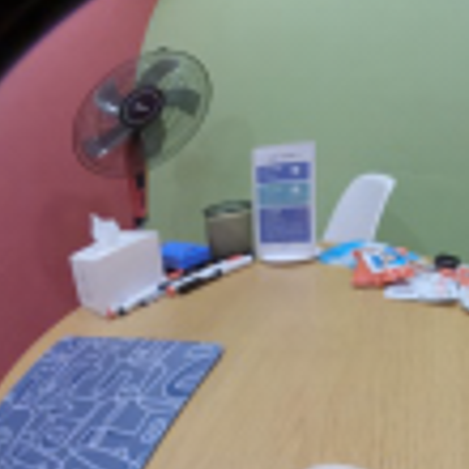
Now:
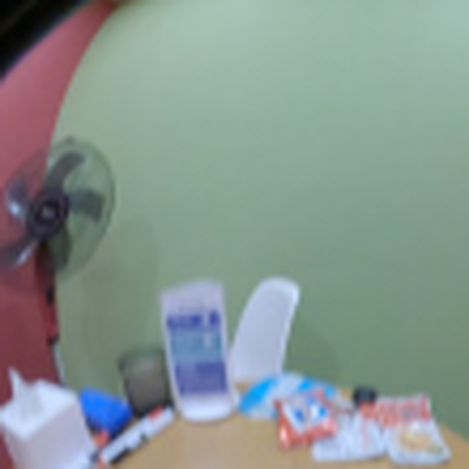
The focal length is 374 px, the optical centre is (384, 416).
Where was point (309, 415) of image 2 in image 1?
[386, 261]
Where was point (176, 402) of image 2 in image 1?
[257, 248]
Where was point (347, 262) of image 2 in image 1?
[446, 167]
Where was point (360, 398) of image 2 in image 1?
[441, 263]
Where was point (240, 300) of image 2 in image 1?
[337, 194]
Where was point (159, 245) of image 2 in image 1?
[257, 140]
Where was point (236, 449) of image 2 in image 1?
[308, 284]
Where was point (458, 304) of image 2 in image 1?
out of view
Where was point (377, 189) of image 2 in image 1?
out of view
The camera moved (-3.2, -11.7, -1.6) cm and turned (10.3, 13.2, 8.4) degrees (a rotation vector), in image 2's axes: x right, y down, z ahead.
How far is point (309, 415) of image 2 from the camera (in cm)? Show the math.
Match in image 1: (386, 261)
Lens distortion: too large to triangulate
Depth: about 53.1 cm
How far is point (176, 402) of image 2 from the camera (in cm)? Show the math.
Match in image 1: (257, 248)
Lens distortion: too large to triangulate
Depth: about 53.3 cm
